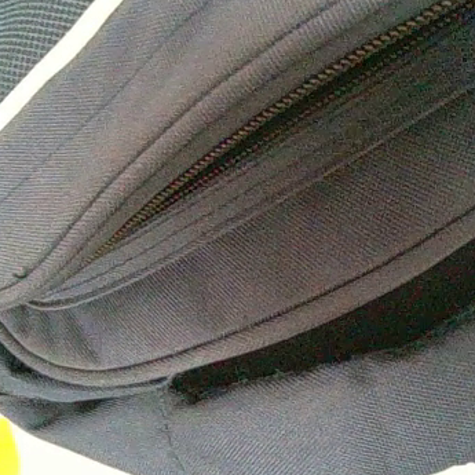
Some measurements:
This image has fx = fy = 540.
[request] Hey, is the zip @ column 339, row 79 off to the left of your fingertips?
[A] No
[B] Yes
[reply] [A] No
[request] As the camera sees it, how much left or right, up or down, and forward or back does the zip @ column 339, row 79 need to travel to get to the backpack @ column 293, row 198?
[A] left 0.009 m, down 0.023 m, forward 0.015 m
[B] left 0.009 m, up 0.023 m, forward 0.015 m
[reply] [A] left 0.009 m, down 0.023 m, forward 0.015 m
